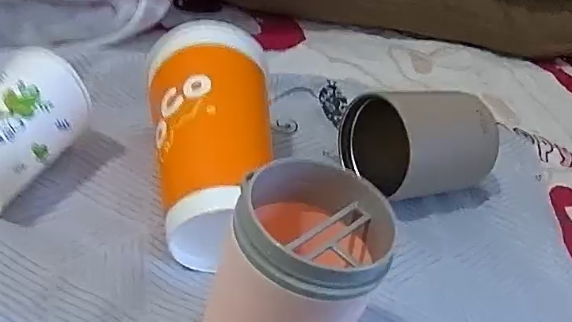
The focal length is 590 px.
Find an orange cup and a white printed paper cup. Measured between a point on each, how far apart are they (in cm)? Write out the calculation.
Orange cup: at (207, 71), depth ≈ 33.3 cm
White printed paper cup: at (35, 110), depth ≈ 29.8 cm
Offset across the image ≈ 9.5 cm
Depth offset = 33.3 - 29.8 = 3.5 cm
Distance = √(offset across the image² + depth offset²) = √(9.5² + 3.5²) = 10.1 cm
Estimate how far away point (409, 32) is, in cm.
68.5
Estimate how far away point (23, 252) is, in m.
0.297
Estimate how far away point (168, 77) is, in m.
0.341
